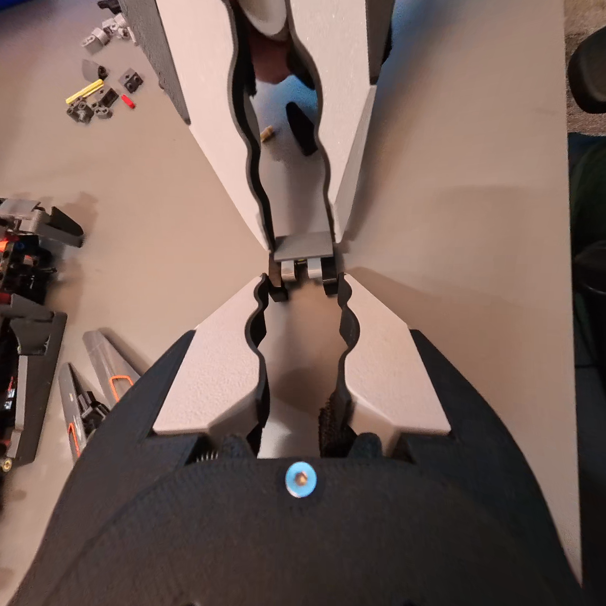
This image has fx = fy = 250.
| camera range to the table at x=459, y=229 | 14.5 cm |
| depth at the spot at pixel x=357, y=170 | 11.4 cm |
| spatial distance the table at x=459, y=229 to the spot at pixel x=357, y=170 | 7.4 cm |
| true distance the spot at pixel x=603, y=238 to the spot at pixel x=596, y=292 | 3.0 cm |
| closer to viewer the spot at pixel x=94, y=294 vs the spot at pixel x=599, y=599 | the spot at pixel x=599, y=599 |
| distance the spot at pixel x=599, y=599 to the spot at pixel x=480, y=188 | 21.3 cm |
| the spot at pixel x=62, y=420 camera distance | 17.3 cm |
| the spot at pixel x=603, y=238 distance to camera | 13.3 cm |
